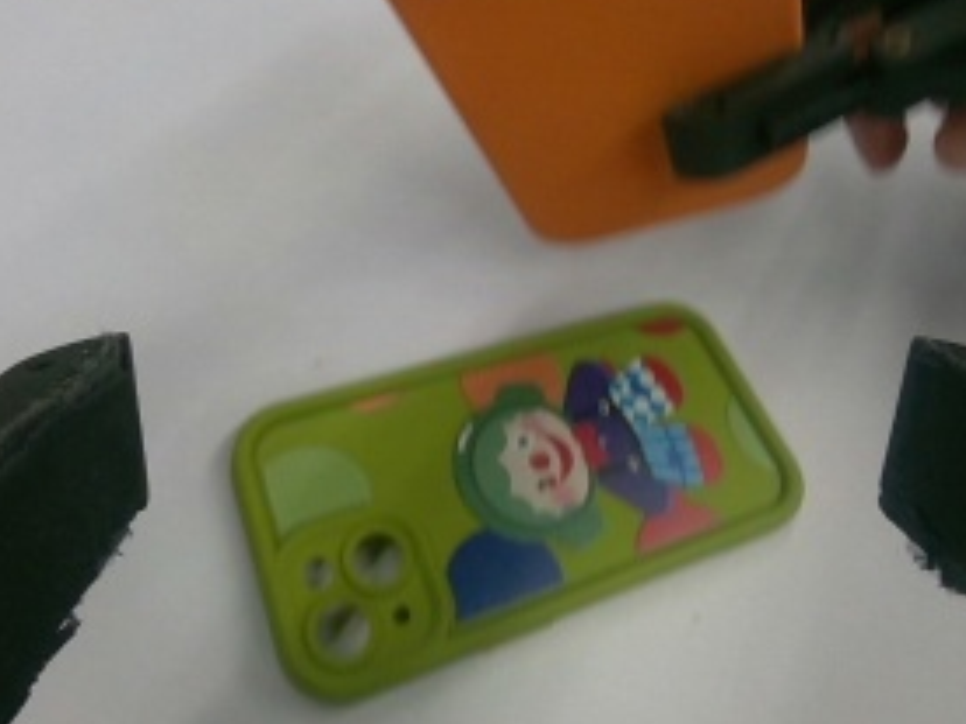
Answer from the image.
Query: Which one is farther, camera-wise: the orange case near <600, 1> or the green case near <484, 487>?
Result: The green case.
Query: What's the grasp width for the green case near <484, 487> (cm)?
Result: About 7.3 cm.
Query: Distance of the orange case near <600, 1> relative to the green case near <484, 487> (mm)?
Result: About 121 mm.
